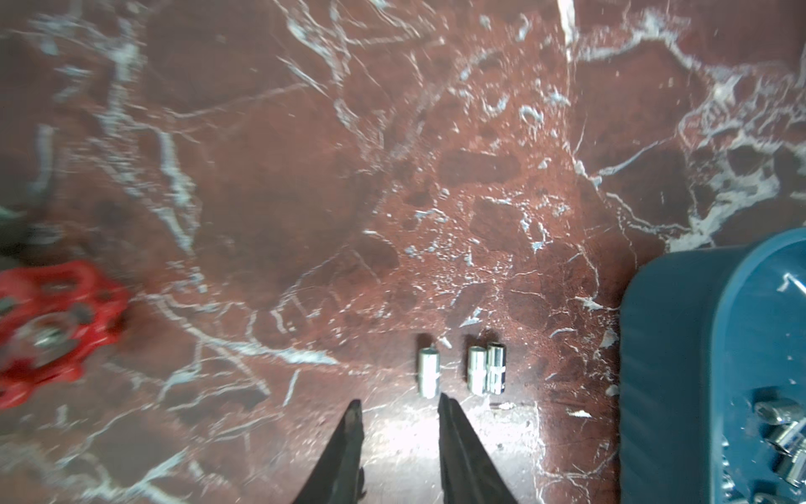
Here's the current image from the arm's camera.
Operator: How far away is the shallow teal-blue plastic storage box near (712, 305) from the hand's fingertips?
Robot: 0.138 meters
